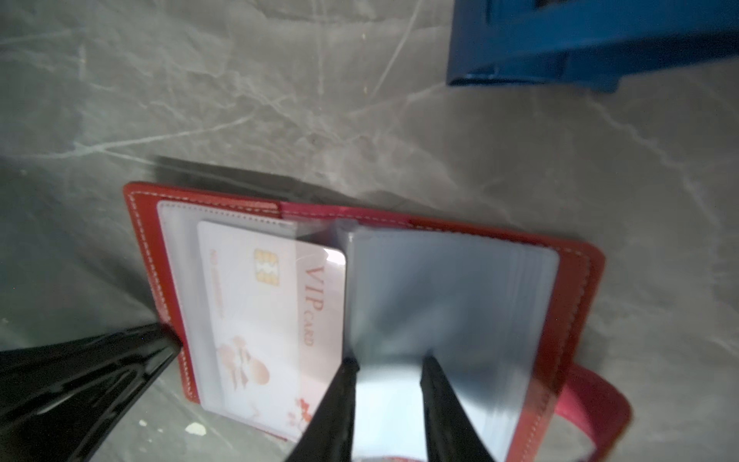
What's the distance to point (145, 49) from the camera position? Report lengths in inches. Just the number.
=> 3
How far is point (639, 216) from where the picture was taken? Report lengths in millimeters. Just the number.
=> 76
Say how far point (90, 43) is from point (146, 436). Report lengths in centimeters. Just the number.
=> 19
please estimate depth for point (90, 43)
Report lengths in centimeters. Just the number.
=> 9
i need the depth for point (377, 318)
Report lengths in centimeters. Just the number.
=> 9
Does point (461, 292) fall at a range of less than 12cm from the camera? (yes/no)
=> Yes
